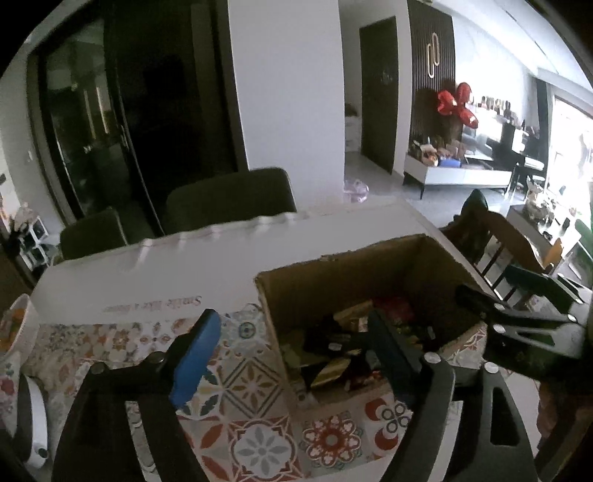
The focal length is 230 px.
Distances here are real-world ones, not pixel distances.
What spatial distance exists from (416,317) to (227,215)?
52.2 cm

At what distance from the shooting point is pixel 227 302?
39.7cm

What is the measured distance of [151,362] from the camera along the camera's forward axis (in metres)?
0.072

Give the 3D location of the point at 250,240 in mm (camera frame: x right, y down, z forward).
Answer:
(-103, -27, 532)

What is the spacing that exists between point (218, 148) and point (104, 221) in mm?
908

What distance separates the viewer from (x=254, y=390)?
27.4cm

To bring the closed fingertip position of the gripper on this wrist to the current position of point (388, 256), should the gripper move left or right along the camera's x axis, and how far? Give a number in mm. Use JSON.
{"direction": "right", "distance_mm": 120}

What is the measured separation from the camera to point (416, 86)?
5.284 feet

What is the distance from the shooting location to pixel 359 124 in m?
2.951

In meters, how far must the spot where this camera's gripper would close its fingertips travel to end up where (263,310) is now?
0.079

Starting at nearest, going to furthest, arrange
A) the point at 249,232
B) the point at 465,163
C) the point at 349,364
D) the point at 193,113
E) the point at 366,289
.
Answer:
1. the point at 349,364
2. the point at 366,289
3. the point at 249,232
4. the point at 193,113
5. the point at 465,163

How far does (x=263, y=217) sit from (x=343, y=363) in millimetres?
432

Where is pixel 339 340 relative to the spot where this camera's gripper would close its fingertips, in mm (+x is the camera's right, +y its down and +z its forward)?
(62, 84, 158)

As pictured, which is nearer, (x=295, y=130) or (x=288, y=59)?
(x=288, y=59)

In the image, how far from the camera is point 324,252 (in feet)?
1.579

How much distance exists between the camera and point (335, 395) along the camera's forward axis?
0.253 m

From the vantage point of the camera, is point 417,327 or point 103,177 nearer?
point 417,327

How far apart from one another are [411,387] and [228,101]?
1.280 metres

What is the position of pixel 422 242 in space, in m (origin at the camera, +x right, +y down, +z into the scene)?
(0.175, -0.014, 0.276)

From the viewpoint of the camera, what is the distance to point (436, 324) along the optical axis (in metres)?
0.274

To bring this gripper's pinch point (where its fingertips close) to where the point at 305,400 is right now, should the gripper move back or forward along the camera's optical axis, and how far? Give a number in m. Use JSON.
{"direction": "forward", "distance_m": 0.123}

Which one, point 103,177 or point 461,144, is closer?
point 103,177

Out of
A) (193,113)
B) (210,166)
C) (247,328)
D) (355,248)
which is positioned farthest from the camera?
(210,166)

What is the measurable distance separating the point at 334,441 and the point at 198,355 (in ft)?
0.801

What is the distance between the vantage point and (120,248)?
56.3 centimetres

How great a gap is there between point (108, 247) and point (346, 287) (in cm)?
73.1

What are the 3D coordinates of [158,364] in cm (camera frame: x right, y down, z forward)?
(-5.4, 4.5, 7.1)
